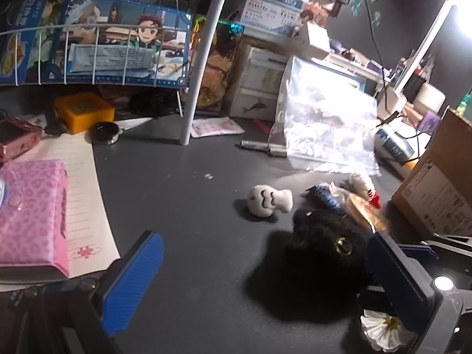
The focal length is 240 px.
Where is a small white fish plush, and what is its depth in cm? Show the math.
Location: (265, 200)
Opposite edges: (247, 201), (292, 201)
Apparent span = 292 - 247 = 45 px
Real span ~ 4.7 cm
Depth = focal length * real span / apparent span = 240 * 4.7 / 45 = 25.1 cm
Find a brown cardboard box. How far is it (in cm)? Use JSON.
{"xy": [444, 194], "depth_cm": 27.6}
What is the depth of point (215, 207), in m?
0.24
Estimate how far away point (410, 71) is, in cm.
50.1
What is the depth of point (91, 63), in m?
0.20
